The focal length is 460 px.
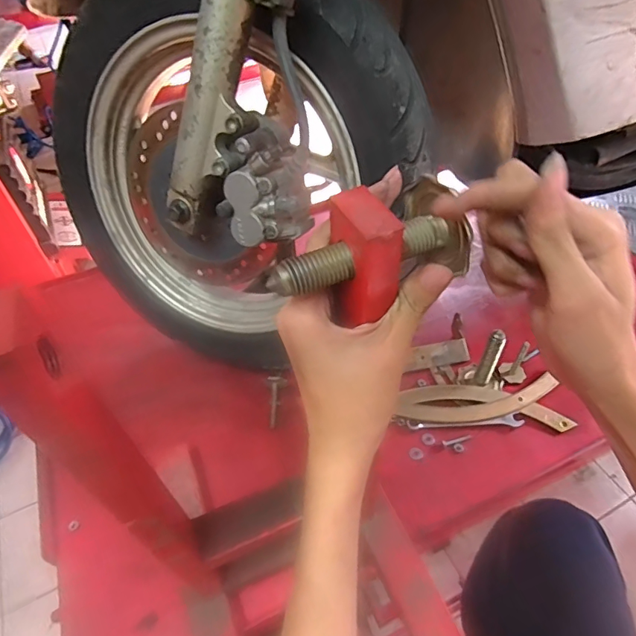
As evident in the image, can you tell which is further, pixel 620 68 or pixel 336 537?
pixel 620 68

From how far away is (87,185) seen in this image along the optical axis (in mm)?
556

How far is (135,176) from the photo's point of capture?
497 millimetres

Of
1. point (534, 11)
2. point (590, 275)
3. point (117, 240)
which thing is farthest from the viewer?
point (117, 240)

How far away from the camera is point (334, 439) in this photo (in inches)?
9.80

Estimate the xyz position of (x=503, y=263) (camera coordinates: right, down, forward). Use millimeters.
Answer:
(98, -29, 243)

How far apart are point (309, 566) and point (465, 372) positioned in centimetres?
41.8

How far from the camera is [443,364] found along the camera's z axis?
0.613 metres

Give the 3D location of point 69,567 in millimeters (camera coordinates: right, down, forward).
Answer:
(-245, 245, 452)

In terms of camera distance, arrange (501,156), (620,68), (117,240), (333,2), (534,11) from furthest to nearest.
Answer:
(117,240) > (501,156) > (333,2) > (620,68) > (534,11)

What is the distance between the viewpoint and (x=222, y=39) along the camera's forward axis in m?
0.360

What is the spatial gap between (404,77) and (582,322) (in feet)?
0.937

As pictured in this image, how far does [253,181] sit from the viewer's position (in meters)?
0.395

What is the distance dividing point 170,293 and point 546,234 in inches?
18.99

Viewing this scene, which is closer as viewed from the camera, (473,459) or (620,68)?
(620,68)

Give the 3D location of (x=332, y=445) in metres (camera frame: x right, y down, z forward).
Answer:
(0.008, 0.069, 0.249)

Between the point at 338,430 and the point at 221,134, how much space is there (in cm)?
28.5

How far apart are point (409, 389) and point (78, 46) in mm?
530

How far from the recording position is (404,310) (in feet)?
0.750

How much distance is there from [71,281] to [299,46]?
53.8 cm

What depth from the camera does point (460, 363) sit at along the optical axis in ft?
2.010

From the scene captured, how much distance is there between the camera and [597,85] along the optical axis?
13.65 inches

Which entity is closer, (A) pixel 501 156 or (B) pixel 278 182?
(B) pixel 278 182
